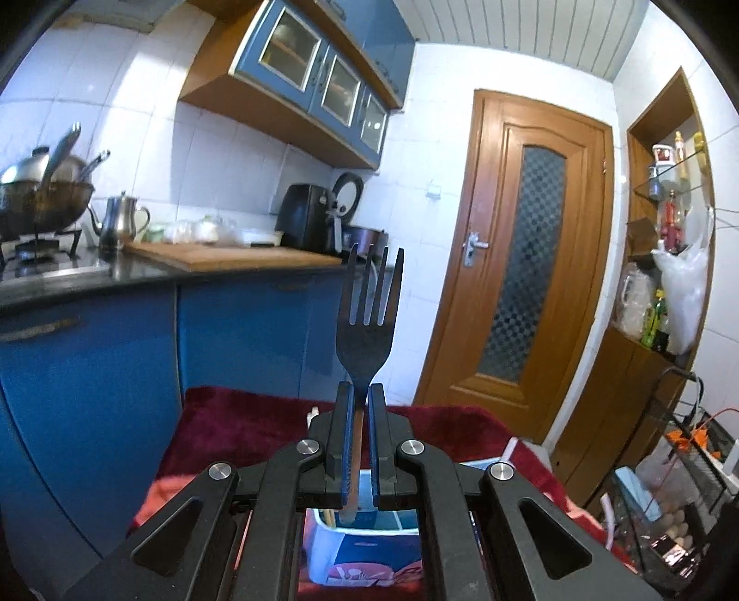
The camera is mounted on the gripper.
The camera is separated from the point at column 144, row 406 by 0.403m.
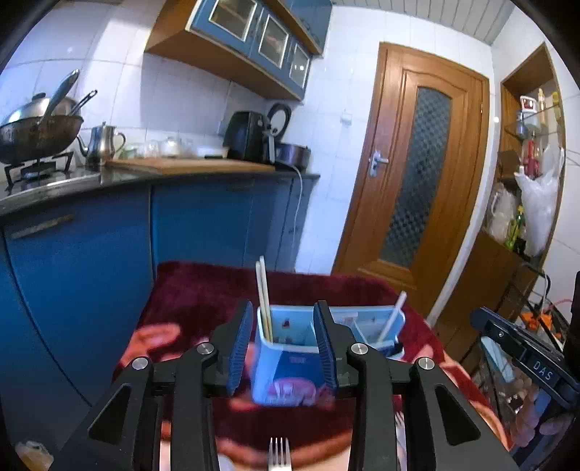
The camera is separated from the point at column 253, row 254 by 1.068m.
